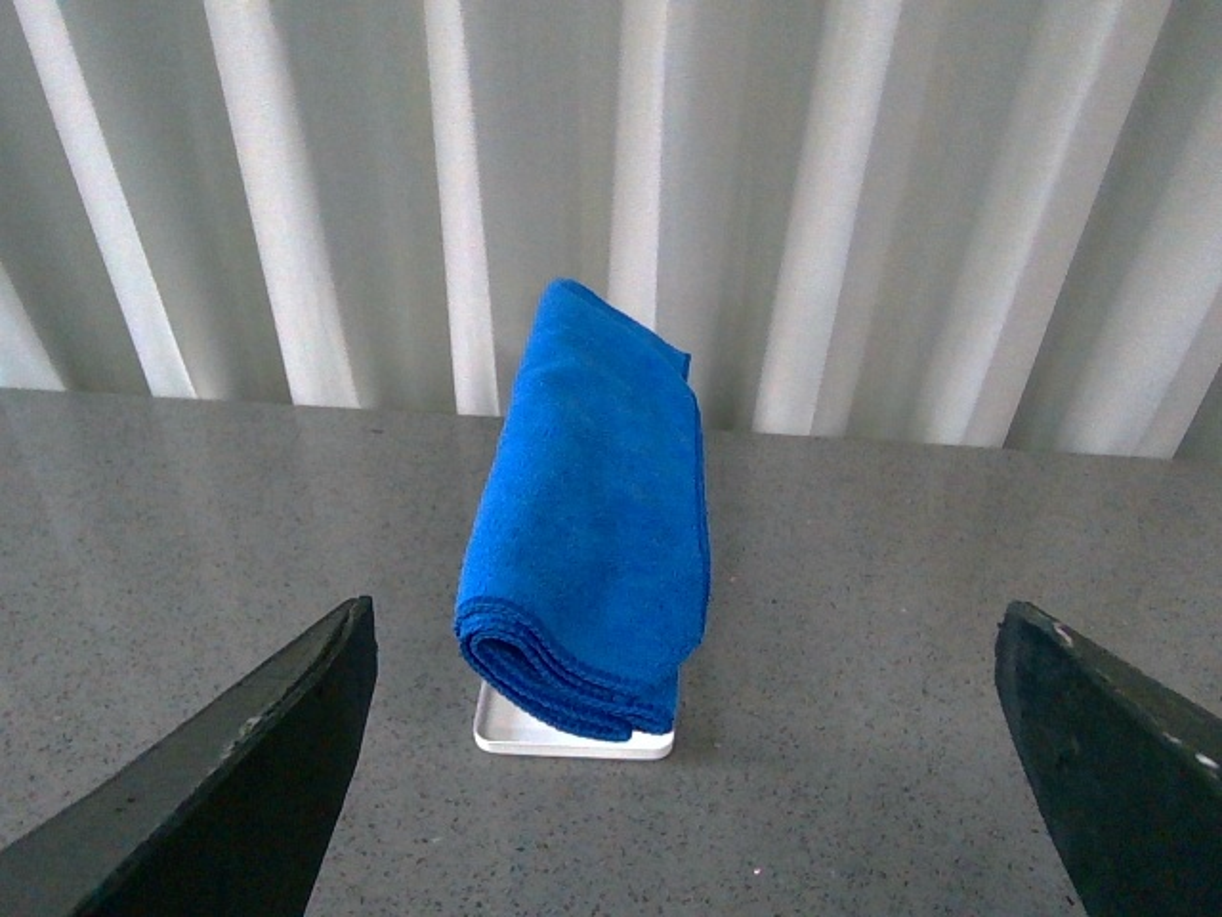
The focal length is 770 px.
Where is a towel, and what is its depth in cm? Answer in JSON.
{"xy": [583, 587], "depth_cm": 31.6}
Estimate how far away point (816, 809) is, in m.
0.378
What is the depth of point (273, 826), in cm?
7.5
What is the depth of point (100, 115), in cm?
56.4
